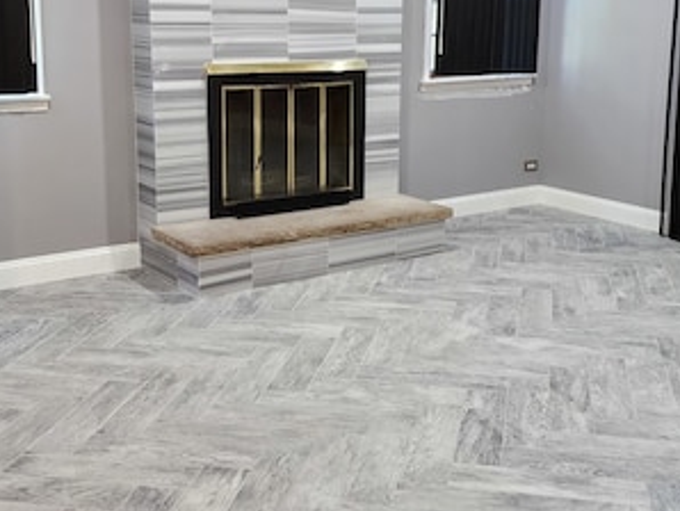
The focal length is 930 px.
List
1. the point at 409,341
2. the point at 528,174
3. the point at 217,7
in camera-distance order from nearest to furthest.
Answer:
the point at 409,341 → the point at 217,7 → the point at 528,174

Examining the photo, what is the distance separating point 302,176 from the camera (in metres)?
5.63

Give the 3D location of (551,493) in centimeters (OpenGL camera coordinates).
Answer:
(67, -75, -300)

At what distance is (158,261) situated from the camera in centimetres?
523

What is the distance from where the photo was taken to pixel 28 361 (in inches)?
159

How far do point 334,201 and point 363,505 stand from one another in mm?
3007

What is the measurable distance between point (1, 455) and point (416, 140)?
3804 mm

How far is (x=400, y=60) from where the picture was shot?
19.5ft

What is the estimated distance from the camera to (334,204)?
5731mm

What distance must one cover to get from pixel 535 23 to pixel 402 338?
3.36 meters

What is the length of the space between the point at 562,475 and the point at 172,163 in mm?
2857

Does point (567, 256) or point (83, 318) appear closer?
point (83, 318)

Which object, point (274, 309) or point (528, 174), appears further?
point (528, 174)

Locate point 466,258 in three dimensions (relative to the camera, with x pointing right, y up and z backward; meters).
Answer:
(0.77, -0.02, -5.64)

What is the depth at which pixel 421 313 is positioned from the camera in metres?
4.68

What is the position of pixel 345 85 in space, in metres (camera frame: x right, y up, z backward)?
(0.04, 1.04, -5.66)

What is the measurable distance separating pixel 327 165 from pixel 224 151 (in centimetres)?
73

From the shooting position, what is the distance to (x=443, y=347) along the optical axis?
166 inches

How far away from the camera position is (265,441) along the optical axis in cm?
334

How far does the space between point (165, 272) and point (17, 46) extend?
1.41 meters

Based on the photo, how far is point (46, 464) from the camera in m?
3.19

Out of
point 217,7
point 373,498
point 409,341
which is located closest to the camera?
point 373,498
